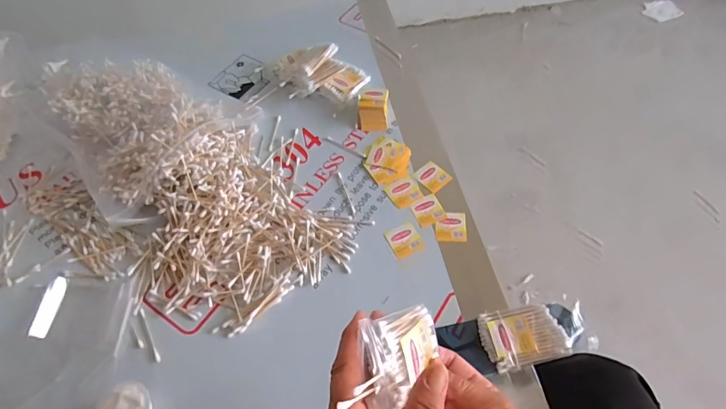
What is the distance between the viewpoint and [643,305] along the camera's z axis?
1178 millimetres

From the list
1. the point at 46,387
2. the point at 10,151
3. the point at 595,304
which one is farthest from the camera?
the point at 595,304

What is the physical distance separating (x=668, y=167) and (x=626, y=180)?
10.5 cm

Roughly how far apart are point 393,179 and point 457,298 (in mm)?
188

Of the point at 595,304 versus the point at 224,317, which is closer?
the point at 224,317

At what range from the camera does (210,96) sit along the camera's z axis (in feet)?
2.303

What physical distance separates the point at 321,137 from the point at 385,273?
24.0 cm

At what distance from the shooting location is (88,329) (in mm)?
499

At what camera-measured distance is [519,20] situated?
4.983 ft

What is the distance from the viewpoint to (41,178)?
626mm

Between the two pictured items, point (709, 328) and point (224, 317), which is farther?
point (709, 328)

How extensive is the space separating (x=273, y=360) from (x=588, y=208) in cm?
106.8

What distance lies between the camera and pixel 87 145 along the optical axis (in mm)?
640

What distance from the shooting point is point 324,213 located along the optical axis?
576mm

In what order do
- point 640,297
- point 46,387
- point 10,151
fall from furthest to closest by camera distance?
point 640,297 → point 10,151 → point 46,387

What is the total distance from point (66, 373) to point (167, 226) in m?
0.191

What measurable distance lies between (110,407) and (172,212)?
22.7cm

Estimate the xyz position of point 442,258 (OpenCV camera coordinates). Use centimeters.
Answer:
(9.9, 6.7, 53.5)

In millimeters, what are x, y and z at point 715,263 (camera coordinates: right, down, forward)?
(841, 142, 1028)

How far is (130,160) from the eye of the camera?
546 mm

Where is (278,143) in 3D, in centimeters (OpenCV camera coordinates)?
(-12.6, -9.1, 64.5)

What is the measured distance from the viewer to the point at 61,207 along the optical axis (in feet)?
1.952
